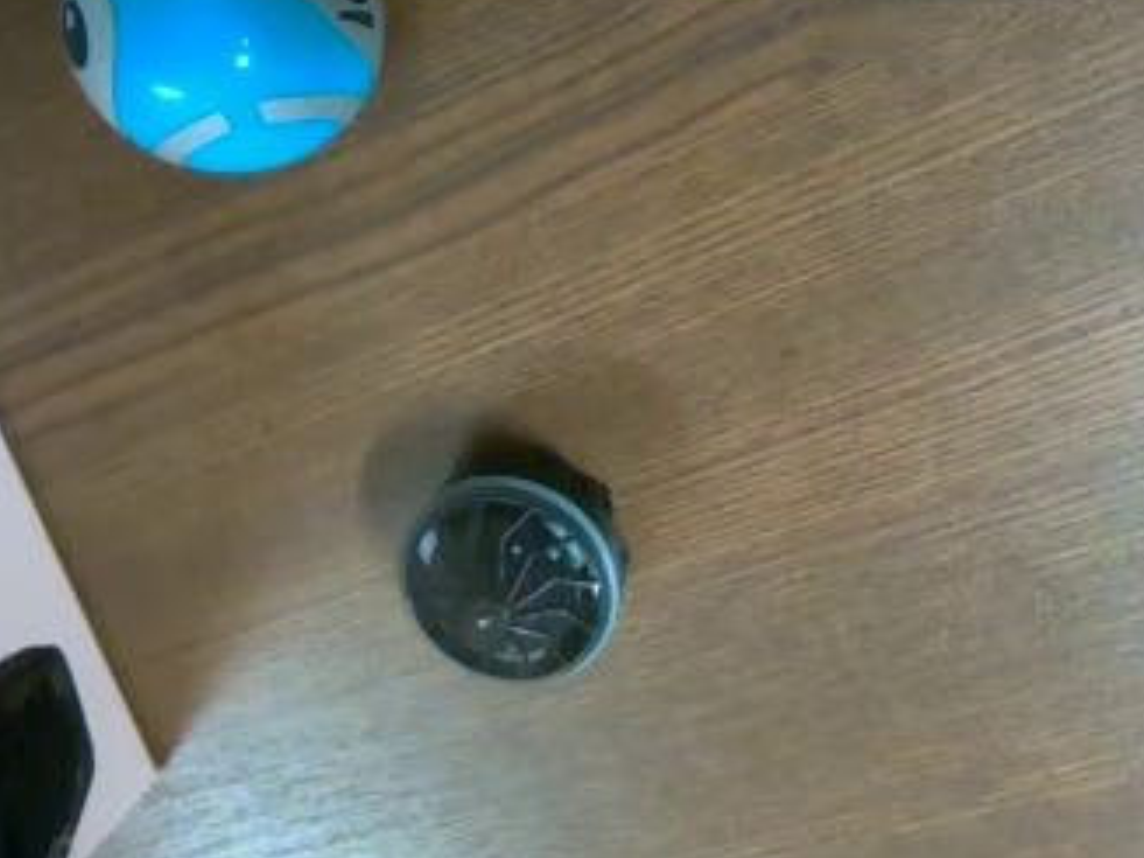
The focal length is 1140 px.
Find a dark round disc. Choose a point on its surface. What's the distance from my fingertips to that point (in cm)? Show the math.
Where the fingertips would meet: pixel (627, 711), depth ≈ 9.5 cm
Dark round disc: pixel (519, 576), depth ≈ 25.8 cm
Forward = object depth − fingertip depth = 25.8 − 9.5 = 16.3 cm
Right of the fingertips ≈ -2.5 cm
Down from the fingertips ≈ 2.9 cm
Distance = √(forward² + right² + down²) = √(16.3² + (-2.5)² + 2.9²) = 16.7 cm
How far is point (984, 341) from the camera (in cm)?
25.0
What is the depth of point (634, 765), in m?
0.294
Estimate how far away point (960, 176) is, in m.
0.242
